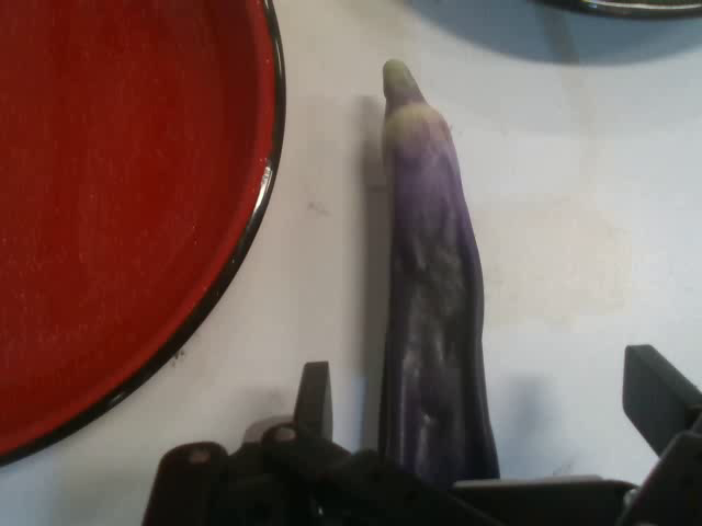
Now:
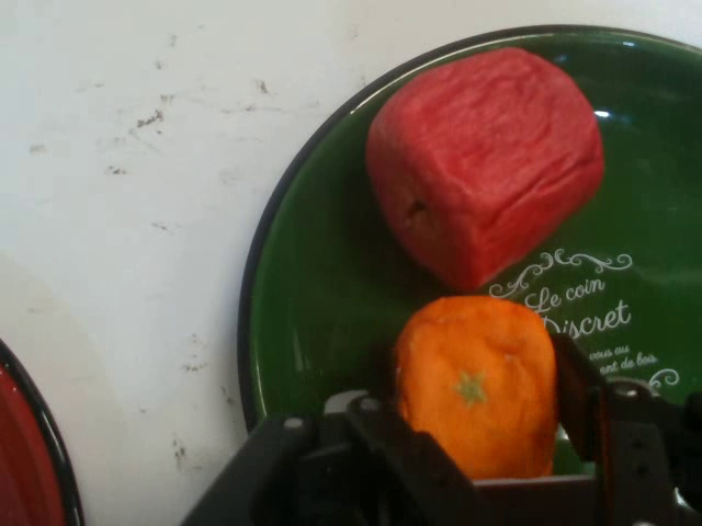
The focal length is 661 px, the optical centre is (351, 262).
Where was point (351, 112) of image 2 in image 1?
out of view
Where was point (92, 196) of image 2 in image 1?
out of view
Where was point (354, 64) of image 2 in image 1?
out of view
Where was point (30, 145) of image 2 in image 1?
out of view
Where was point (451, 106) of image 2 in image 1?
out of view
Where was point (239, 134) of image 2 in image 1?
out of view
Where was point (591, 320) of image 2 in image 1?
out of view
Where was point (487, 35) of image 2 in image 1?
out of view
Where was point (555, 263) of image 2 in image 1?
out of view
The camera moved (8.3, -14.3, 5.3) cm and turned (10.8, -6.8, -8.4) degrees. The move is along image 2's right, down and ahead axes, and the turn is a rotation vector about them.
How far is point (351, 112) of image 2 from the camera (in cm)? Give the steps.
Same point in image 1: out of view, so can't triangulate
Depth by eye ~ 24.1 cm
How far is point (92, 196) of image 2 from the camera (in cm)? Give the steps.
Same point in image 1: out of view, so can't triangulate
Depth by eye ~ 26.9 cm
